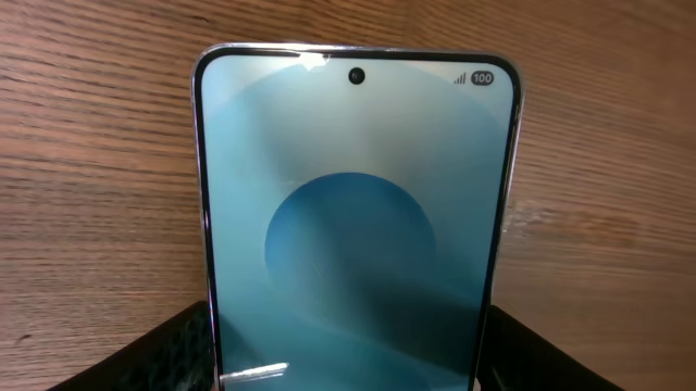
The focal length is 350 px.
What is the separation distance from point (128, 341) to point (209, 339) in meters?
0.04

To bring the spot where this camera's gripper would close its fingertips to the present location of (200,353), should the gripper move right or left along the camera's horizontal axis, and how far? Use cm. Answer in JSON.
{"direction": "left", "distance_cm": 3.6}

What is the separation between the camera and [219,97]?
0.243 feet

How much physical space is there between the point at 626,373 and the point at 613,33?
0.19 metres

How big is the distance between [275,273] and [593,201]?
0.16 meters

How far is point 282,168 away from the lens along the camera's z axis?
78 mm

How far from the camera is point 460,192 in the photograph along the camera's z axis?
8.1 cm

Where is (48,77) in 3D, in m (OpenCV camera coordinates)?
(-0.083, -0.033, 0.096)

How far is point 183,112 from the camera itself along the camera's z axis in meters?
0.11

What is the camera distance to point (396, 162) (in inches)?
3.09

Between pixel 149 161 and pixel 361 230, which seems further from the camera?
pixel 149 161

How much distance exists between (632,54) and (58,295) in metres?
0.24

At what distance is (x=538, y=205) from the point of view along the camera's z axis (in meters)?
0.16

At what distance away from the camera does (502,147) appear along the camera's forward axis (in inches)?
3.11

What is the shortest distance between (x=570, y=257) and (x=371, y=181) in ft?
0.47

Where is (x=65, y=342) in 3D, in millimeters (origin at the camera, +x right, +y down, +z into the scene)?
(-89, 46, 110)

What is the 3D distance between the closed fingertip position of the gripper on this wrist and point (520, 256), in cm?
10.3

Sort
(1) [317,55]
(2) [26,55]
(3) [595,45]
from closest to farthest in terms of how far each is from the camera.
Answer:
(1) [317,55]
(2) [26,55]
(3) [595,45]

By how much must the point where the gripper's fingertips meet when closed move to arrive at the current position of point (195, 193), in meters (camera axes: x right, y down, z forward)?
(-0.049, -0.035, 0.018)

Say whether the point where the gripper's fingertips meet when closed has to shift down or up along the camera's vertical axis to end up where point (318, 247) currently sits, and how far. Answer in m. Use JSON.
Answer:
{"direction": "up", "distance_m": 0.022}

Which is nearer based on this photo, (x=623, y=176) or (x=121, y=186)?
(x=121, y=186)

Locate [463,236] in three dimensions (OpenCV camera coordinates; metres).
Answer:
(0.027, 0.009, 0.084)

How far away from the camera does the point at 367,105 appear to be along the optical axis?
0.07 meters

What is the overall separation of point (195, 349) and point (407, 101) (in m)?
0.08

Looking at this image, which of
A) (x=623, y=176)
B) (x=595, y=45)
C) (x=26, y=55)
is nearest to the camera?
(x=26, y=55)

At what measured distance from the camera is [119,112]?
103 millimetres

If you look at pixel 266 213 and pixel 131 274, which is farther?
pixel 131 274
